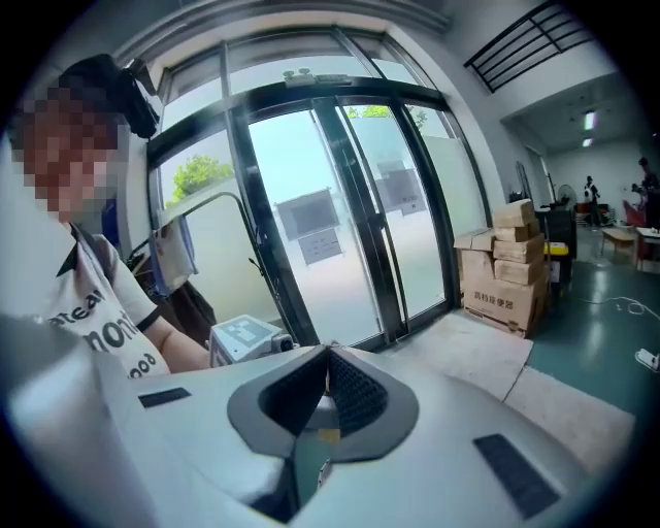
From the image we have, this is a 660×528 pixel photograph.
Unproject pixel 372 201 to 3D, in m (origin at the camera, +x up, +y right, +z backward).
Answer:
(0.550, 0.347, -1.177)

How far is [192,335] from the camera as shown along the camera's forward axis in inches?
35.01

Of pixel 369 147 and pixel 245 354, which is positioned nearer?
pixel 245 354

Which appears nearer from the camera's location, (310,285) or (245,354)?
(245,354)

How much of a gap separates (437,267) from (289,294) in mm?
1439

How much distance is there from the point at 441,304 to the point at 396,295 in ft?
2.126

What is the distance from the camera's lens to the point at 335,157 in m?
1.091

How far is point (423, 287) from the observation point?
4.563 feet

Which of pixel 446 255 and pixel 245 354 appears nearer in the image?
pixel 245 354

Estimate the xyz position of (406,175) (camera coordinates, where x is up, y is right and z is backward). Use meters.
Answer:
(0.871, 0.713, -1.233)

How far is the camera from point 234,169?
94.6 cm

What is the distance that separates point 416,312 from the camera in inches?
55.58

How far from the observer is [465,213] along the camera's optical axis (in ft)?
4.533

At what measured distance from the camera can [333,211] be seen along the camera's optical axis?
1175mm

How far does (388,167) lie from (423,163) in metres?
0.413

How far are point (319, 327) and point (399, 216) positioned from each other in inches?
46.87

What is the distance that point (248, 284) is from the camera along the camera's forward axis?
3.826 ft

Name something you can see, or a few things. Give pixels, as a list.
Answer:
- glass doors (341,207)
